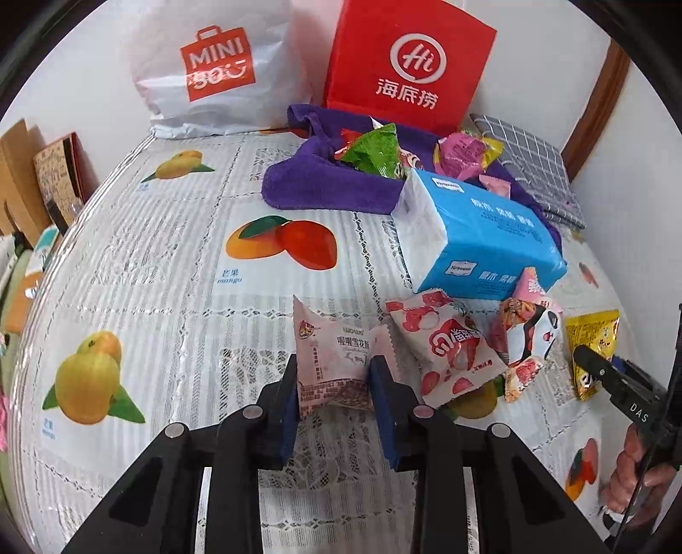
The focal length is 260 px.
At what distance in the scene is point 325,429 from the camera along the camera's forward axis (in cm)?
12.0

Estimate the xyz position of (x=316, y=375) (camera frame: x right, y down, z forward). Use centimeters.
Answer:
(-0.8, 3.2, 10.3)

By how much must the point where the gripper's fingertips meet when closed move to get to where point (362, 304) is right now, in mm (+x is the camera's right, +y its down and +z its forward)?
(18, -29, 43)

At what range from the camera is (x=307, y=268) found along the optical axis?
0.592 feet

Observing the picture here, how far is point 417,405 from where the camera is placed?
0.079 m

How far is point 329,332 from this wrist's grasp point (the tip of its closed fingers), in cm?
2.1

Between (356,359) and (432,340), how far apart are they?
0.054m

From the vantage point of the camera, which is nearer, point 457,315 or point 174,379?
point 174,379

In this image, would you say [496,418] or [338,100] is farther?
[338,100]

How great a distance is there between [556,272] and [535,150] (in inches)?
18.81

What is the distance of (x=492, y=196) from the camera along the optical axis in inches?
7.62

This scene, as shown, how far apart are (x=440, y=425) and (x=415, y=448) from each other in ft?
0.034

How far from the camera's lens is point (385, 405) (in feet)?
0.268

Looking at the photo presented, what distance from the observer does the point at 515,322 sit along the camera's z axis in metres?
0.133

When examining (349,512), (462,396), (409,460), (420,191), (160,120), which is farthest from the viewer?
(160,120)

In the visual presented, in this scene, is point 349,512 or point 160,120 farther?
point 160,120

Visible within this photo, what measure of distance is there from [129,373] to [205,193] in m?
0.171

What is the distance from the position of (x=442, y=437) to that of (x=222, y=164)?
0.985ft

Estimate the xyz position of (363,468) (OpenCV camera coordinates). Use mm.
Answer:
(14, 87, 111)

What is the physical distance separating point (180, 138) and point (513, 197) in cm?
50.8

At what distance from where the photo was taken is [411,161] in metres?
0.265

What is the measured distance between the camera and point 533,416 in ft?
0.460

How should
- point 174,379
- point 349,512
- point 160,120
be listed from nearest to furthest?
point 349,512 → point 174,379 → point 160,120

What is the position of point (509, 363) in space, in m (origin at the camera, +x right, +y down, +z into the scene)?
(0.115, 0.045, 0.143)

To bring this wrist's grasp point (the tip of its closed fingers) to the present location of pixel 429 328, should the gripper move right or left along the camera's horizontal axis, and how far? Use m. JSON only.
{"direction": "right", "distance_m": 0.055}

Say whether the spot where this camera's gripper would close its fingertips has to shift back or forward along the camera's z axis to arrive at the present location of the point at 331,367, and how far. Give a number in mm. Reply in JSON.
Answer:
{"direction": "back", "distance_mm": 22}

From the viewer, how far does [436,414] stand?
0.073 m
